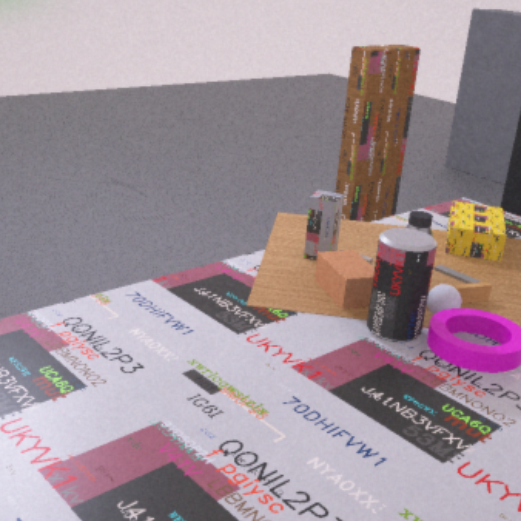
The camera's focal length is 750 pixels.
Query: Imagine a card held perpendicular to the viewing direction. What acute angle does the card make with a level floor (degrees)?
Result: 67°
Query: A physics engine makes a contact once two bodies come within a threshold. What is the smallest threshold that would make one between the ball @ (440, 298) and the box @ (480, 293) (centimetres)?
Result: 2 cm
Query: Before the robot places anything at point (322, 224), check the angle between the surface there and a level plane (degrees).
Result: 90°
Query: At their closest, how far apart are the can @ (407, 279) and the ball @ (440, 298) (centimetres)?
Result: 3 cm
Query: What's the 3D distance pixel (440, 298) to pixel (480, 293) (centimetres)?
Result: 10 cm
